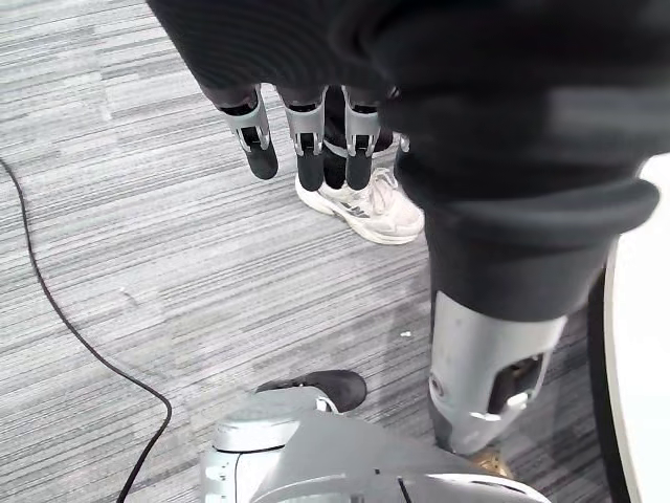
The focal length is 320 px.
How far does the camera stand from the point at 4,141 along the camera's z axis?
24.37 inches

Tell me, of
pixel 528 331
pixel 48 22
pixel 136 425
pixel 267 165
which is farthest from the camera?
pixel 48 22

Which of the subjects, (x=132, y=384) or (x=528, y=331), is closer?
(x=528, y=331)

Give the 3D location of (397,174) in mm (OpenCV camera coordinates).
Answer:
(13, -20, 74)

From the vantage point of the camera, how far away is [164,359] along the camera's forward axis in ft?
1.703

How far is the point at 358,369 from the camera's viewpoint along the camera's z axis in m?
0.538

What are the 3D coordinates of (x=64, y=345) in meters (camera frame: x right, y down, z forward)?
(-0.455, 0.137, 0.515)

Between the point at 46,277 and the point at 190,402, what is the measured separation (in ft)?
1.104

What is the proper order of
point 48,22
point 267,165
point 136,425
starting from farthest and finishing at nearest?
point 48,22
point 136,425
point 267,165

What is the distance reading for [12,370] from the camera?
498mm

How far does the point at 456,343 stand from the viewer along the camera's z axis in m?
0.082

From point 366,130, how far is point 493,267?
116 millimetres

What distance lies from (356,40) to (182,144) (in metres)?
0.702

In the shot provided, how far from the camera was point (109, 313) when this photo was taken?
0.534m

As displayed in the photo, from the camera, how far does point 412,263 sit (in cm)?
60.7

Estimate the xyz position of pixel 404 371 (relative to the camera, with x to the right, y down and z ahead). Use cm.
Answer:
(10.5, 18.9, 54.4)

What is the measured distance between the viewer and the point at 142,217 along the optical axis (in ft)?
1.942

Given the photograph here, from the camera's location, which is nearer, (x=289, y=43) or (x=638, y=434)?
(x=289, y=43)

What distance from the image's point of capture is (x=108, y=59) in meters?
0.698

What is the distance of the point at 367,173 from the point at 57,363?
1.995ft

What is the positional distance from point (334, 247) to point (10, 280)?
1.841ft

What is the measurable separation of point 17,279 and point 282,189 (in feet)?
1.579
